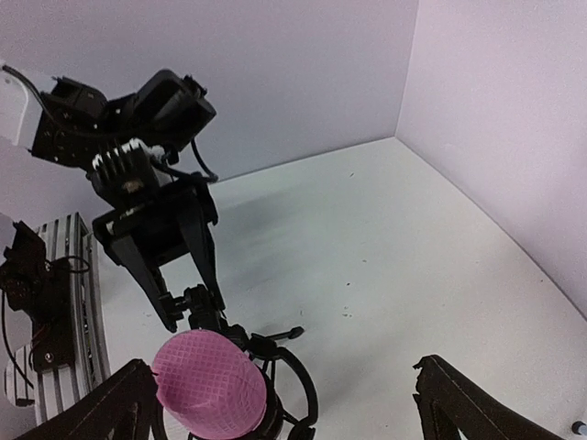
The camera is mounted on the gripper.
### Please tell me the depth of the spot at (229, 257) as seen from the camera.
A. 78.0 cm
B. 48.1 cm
B. 48.1 cm

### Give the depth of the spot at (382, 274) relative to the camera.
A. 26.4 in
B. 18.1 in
B. 18.1 in

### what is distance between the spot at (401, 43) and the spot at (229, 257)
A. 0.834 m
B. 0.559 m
B. 0.559 m

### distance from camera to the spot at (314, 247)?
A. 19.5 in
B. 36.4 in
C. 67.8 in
A. 19.5 in

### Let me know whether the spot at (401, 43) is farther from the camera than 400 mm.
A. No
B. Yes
B. Yes

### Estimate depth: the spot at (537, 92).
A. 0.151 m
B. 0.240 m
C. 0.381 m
C. 0.381 m

